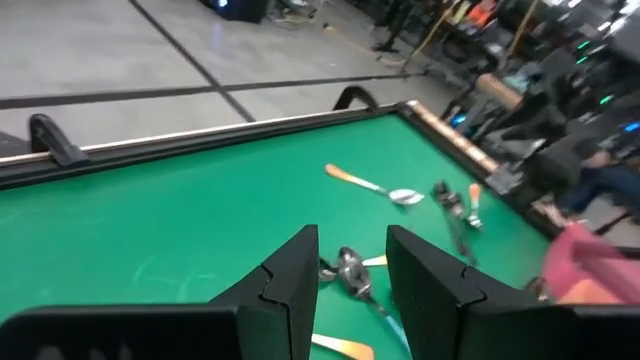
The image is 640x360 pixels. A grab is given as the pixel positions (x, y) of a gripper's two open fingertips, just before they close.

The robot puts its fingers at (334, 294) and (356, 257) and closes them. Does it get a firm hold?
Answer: Yes

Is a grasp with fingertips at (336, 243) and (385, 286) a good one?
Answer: No

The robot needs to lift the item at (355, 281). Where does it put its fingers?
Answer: [[313, 259], [379, 292]]

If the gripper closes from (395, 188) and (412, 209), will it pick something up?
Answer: Yes

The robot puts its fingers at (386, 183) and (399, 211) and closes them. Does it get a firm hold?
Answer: No

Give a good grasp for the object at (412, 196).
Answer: [[399, 185], [412, 213]]

